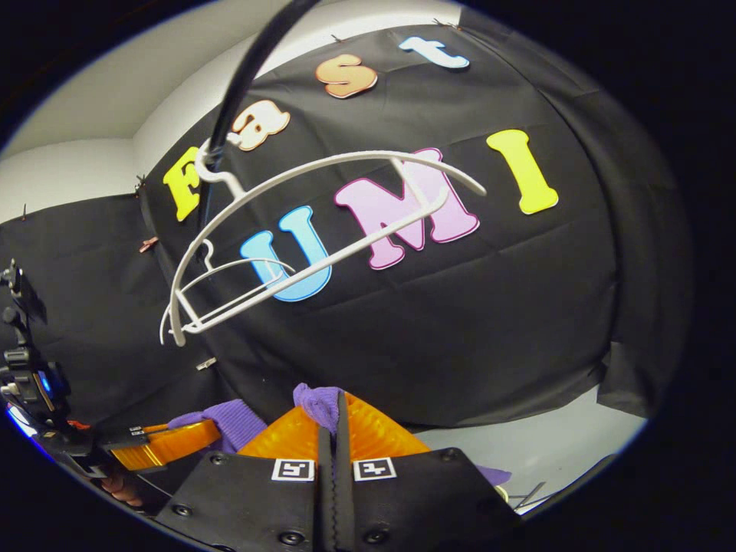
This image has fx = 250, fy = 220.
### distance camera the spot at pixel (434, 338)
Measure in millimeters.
746 millimeters

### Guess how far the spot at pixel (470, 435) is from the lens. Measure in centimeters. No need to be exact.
89 centimeters

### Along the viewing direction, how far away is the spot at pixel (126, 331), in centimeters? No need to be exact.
68 centimeters

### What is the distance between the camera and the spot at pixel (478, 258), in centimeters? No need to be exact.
66 centimeters

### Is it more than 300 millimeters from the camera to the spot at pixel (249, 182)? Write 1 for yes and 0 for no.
1

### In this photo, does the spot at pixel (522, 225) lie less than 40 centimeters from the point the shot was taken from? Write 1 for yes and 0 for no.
0

